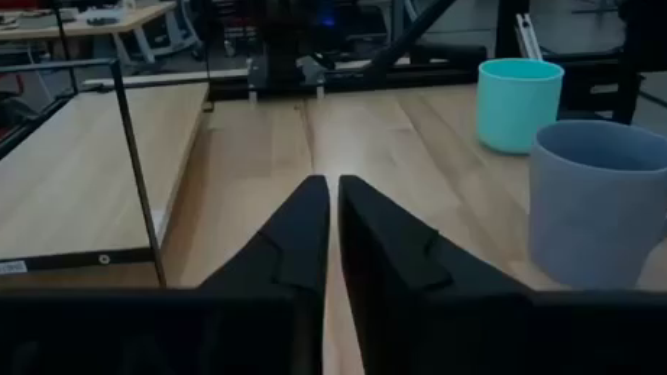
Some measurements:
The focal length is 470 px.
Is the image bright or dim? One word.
Dim
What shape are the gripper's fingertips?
Tapered, narrowing to points
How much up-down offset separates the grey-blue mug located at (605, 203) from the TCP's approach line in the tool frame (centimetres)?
down by 9.5 cm
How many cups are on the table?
Two cups
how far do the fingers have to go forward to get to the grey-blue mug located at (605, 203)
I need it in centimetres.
around 16.5 cm
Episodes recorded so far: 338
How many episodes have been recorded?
338 episodes
